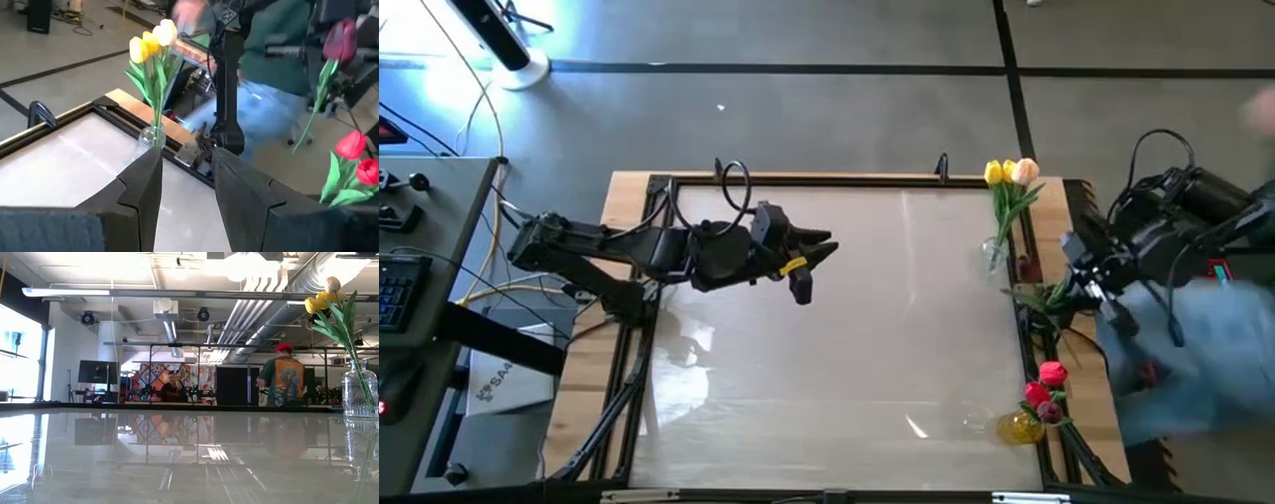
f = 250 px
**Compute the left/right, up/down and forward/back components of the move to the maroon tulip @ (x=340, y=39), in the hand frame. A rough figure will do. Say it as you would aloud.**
twenty-four centimetres right / four centimetres up / twenty-eight centimetres forward

